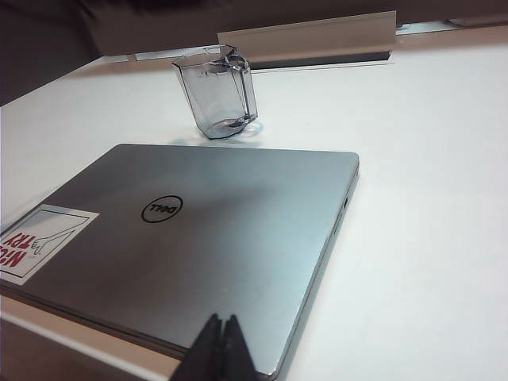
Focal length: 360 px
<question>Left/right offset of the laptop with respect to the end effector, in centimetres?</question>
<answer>7.3 to the left</answer>
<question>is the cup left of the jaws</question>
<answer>yes</answer>
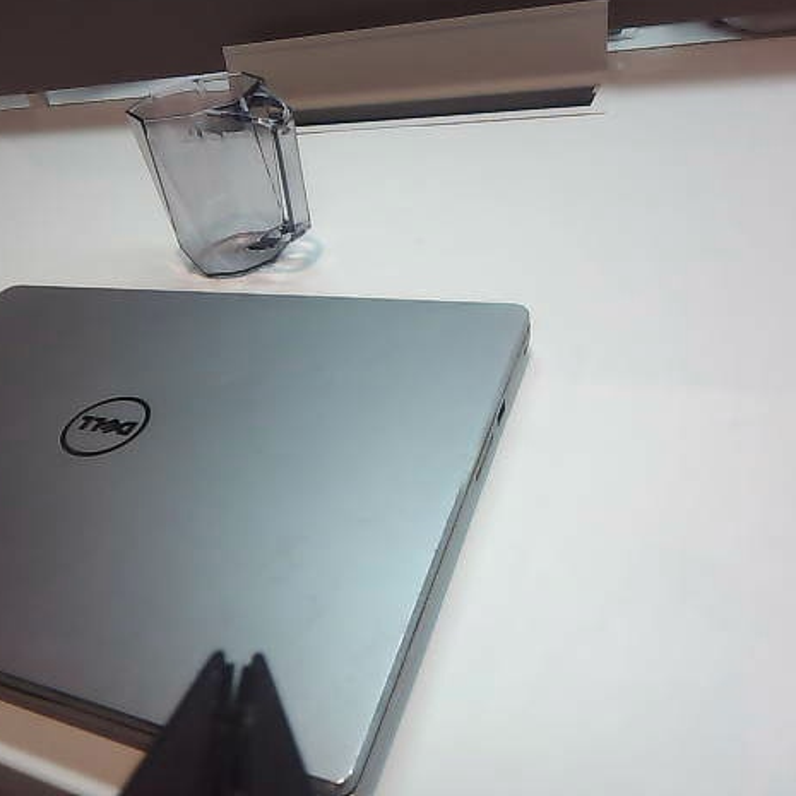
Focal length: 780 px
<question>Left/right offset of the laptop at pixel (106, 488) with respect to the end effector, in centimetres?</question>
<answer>7.4 to the left</answer>
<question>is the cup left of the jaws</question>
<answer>yes</answer>
